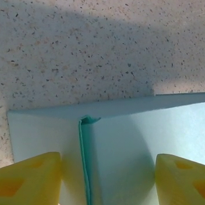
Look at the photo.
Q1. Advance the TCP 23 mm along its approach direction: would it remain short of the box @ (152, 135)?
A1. No

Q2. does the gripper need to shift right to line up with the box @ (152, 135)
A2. Yes

